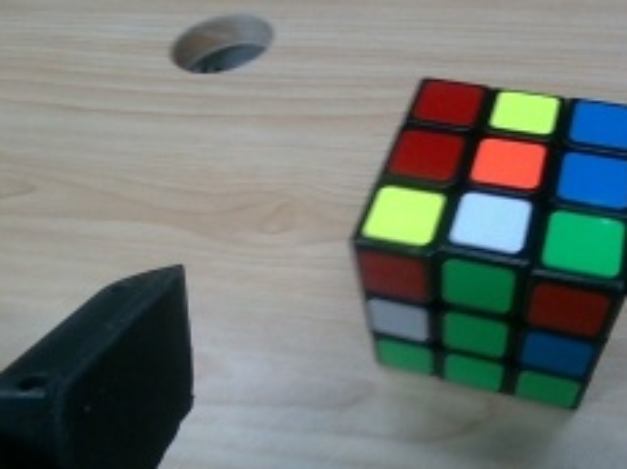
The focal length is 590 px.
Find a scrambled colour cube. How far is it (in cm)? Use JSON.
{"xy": [497, 257], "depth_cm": 11.5}
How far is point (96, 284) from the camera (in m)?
0.20
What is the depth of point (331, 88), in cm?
24.9
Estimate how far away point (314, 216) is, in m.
0.20
